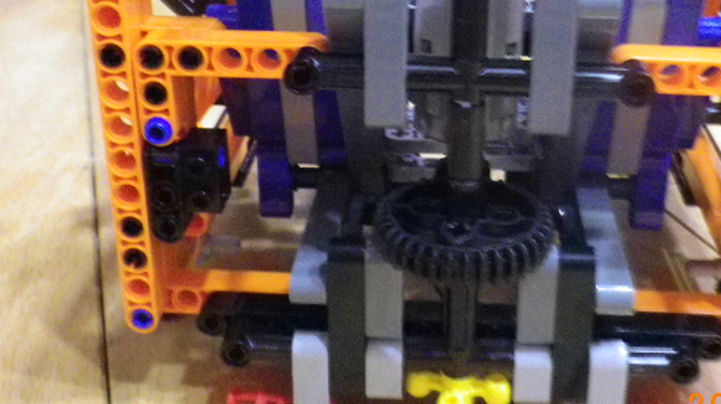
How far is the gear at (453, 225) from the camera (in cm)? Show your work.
Endpoints: (374, 231), (555, 232)
Physical span ≈ 3.8 cm
Span in the image = √((555 − 374)² + (232 − 231)²) = 181 px
Focal length ≈ 950 px
Depth = focal length × physical span / span in the image = 950 × 3.8 / 181 = 19.9 cm
